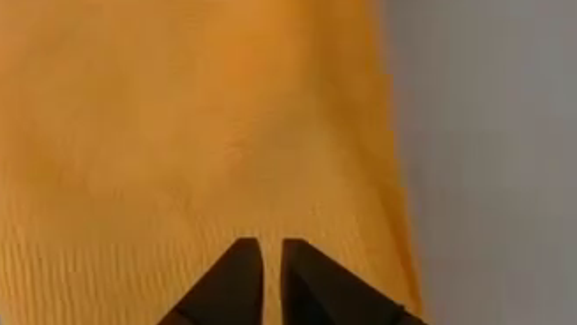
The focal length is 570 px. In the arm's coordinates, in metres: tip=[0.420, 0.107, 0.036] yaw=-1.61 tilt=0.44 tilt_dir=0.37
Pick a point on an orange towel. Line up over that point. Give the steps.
Orange towel: pixel (175, 87)
Going straight down, the gripper lands at: (295, 253)
Offset right in the image ≈ -0.026 m
Offset up in the image ≈ 0.039 m
Image right, in the arm's axes = (cos(yaw), sin(yaw)) = (cos(-1.61), sin(-1.61)) = (-0.039, -0.999)
Image up, in the arm's axes = (-sin(yaw), cos(yaw)) = (0.999, -0.039)
Move = offset right · image right + offset up · image up = -0.026 · (-0.039, -0.999) + 0.039 · (0.999, -0.039) = (0.040, 0.024) m
Target = tip + move = (0.420, 0.107) + (0.040, 0.024) = (0.460, 0.131) m
Distance to move = √(0.040² + 0.024²) = 0.047 m
Lined up before the move (within 0.02 m)? 0.047 ≥ 0.02, so no
